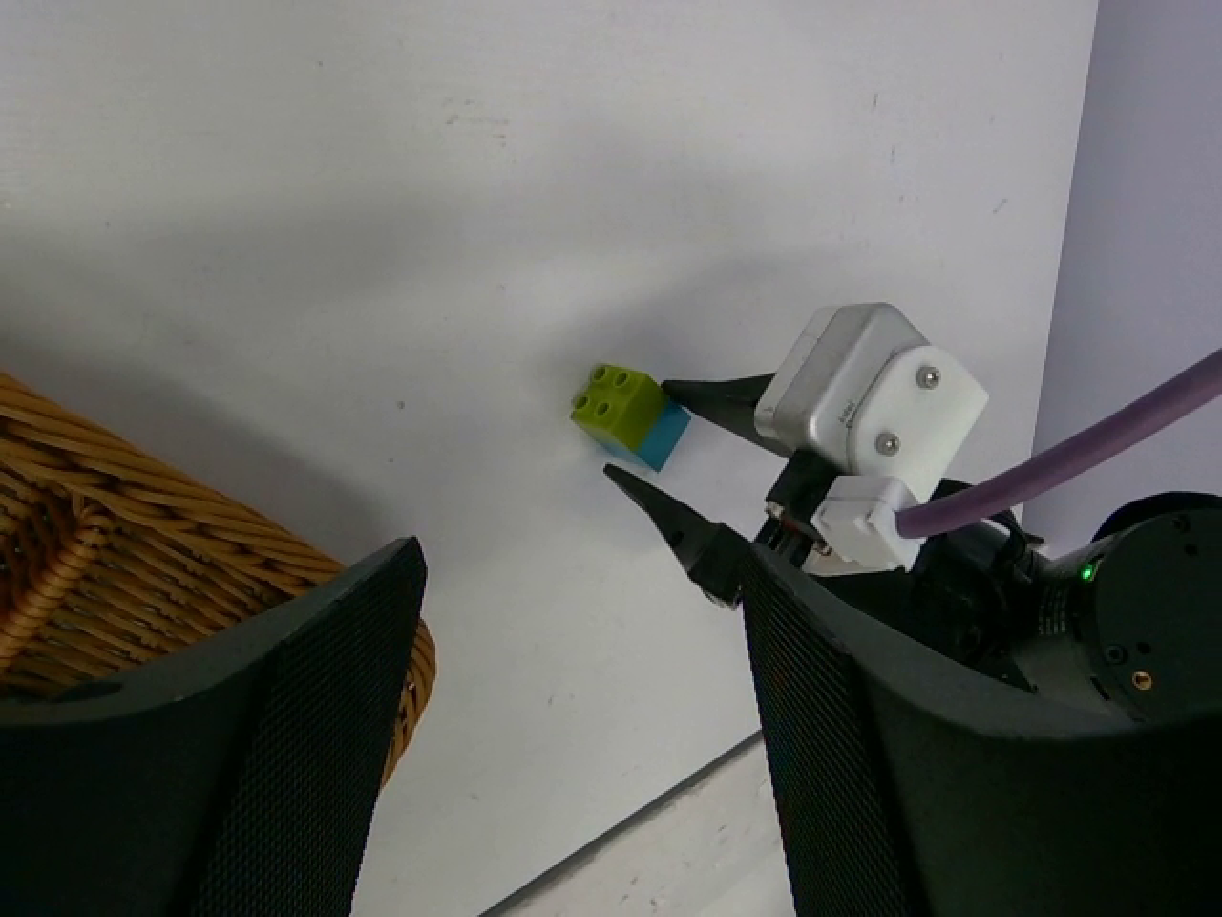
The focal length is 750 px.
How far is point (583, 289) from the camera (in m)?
0.337
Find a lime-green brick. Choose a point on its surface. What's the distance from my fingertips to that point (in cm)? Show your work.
Where the fingertips would meet: pixel (578, 552), depth ≈ 14.9 cm
Lime-green brick: pixel (621, 402), depth ≈ 33.2 cm
Forward = object depth - fingertip depth = 33.2 - 14.9 = 18.3 cm
Right of the fingertips ≈ 1.2 cm
Down from the fingertips ≈ -4.5 cm
Total distance = sqrt(forward^2 + right^2 + down^2) = sqrt(18.3^2 + 1.2^2 + (-4.5)^2) = 18.9 cm
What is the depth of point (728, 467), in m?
0.429
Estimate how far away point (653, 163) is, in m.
0.344
